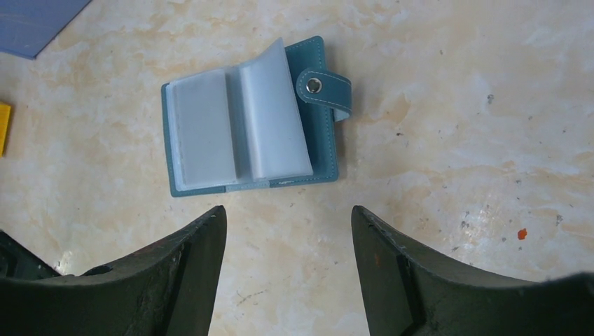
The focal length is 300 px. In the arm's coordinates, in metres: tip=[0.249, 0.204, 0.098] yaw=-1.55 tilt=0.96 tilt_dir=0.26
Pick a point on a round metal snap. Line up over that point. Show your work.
Round metal snap: pixel (314, 84)
Going straight down, the gripper lands at: (328, 202)
Offset right in the picture: about 0.003 m
Offset up in the picture: about 0.076 m
Picture right, in the arm's axes = (cos(yaw), sin(yaw)) = (cos(-1.55), sin(-1.55)) = (0.021, -1.000)
Picture up, in the arm's axes = (-sin(yaw), cos(yaw)) = (1.000, 0.021)
Move = offset right * picture right + offset up * picture up = 0.003 * (0.021, -1.000) + 0.076 * (1.000, 0.021) = (0.076, -0.001) m
Target = tip + move = (0.249, 0.204) + (0.076, -0.001) = (0.325, 0.203) m
Distance to move = sqrt(0.076^2 + (-0.001)^2) = 0.076 m
Already lined up (within 0.02 m)? 0.076 >= 0.02, so no
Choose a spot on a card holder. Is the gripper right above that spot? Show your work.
Card holder: pixel (250, 112)
Going straight down, the gripper lands at: (328, 202)
Offset right in the picture: about -0.059 m
Offset up in the picture: about 0.070 m
Picture right, in the arm's axes = (cos(yaw), sin(yaw)) = (cos(-1.55), sin(-1.55)) = (0.021, -1.000)
Picture up, in the arm's axes = (-sin(yaw), cos(yaw)) = (1.000, 0.021)
Move = offset right * picture right + offset up * picture up = -0.059 * (0.021, -1.000) + 0.070 * (1.000, 0.021) = (0.069, 0.060) m
Target = tip + move = (0.249, 0.204) + (0.069, 0.060) = (0.318, 0.264) m
Distance to move = sqrt(0.069^2 + 0.060^2) = 0.091 m
Lined up (within 0.02 m)? 0.091 >= 0.02, so no
